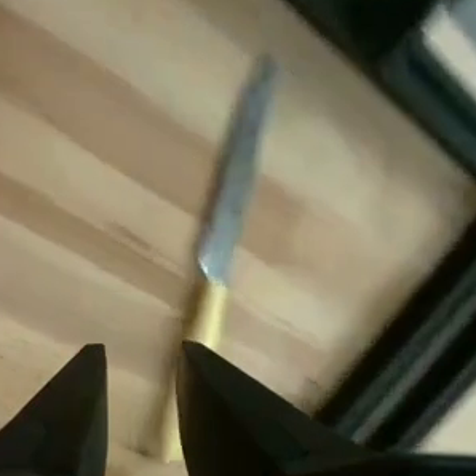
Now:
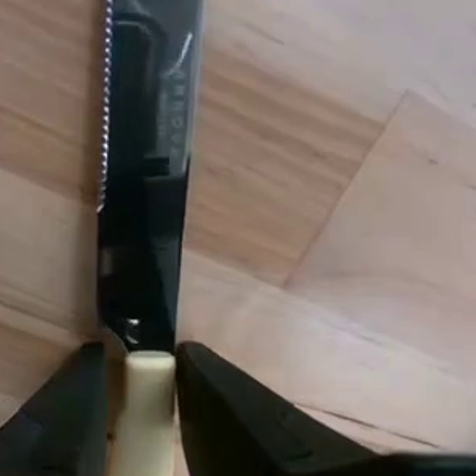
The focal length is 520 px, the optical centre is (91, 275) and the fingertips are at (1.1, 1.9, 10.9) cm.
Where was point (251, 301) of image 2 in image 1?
[254, 267]
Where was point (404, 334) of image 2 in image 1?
[308, 288]
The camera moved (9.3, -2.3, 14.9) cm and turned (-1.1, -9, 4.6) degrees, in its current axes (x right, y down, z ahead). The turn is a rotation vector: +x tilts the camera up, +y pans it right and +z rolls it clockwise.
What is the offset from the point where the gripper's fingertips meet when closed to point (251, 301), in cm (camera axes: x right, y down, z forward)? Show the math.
Same point in image 1: (254, 267)
Lens distortion: small
Without the rotation = (254, 267) rotated by (1.1, 9, -4.6) degrees = (348, 239)
Shift in x = 348 - 251 = 97 px
Pixels from centre = 348 - 91 = 257 px
Depth = (focal length * move right - pixels from centre * move ahead) / shift = (520 * 9.3 - 257 * 14.9) / 97 = (4836 - 3829.3) / 97 = 1006.7 / 97 = 10.4 cm
Right of the camera = (x - centre x) * depth / focal length = (251 - 91) * 10.4 / 520 = 3.2 cm
Down from the camera = (y - centre y) * depth / focal length = (301 - 275) * 10.4 / 520 = 0.5 cm
Offset = (right, down, depth) - fingertips = (3.2, 0.5, 10.4) - (1.1, 1.9, 10.9) = (2.1, -1.4, -0.5) cm
Would the fingertips close on that exact spot? maybe
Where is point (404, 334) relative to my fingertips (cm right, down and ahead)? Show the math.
Same point in image 1: (308, 288)
Lens distortion: small
Without the rotation = (308, 288) rotated by (1.1, 9, -4.6) degrees = (411, 256)
Shift in y = 256 - 334 = -78 px
Pixels from centre = 256 - 275 = -19 px
Depth = (focal length * move down - pixels from centre * move ahead) / shift = (520 * (-2.3) - (-19) * 14.9) / (-78) = (-1196 - (-283.1)) / (-78) = -912.9 / (-78) = 11.7 cm
Right of the camera = (x - centre x) * depth / focal length = (404 - 91) * 11.7 / 520 = 7.0 cm
Down from the camera = (y - centre y) * depth / focal length = (334 - 275) * 11.7 / 520 = 1.3 cm
Offset = (right, down, depth) - fingertips = (7.0, 1.3, 11.7) - (1.1, 1.9, 10.9) = (5.9, -0.6, 0.8) cm
Would the fingertips close on that exact spot? no
